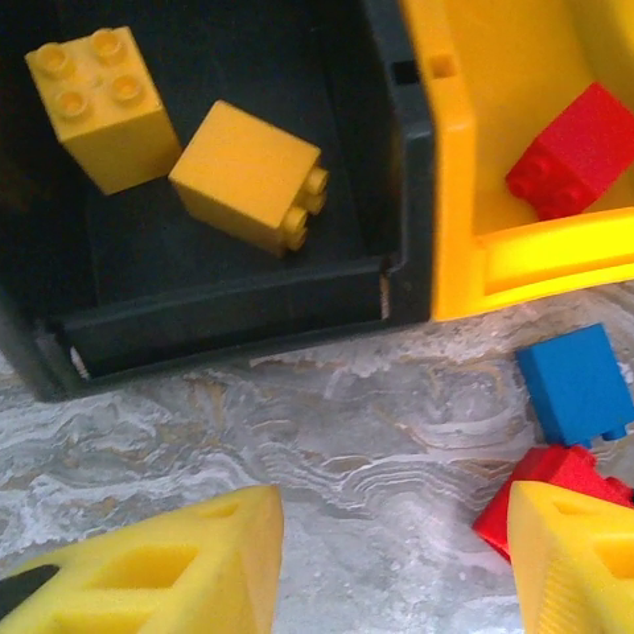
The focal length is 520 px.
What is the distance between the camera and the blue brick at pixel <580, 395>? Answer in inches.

It's about 7.4in away.

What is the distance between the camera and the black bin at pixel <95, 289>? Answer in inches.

It's about 7.2in away.

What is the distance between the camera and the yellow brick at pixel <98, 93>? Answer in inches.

It's about 6.2in away.

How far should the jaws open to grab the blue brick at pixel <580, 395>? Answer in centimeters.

Just about 3.4cm.

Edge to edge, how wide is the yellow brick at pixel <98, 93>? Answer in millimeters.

Maybe 32mm.

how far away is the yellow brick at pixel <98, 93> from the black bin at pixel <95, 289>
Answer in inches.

Approximately 2.6in.

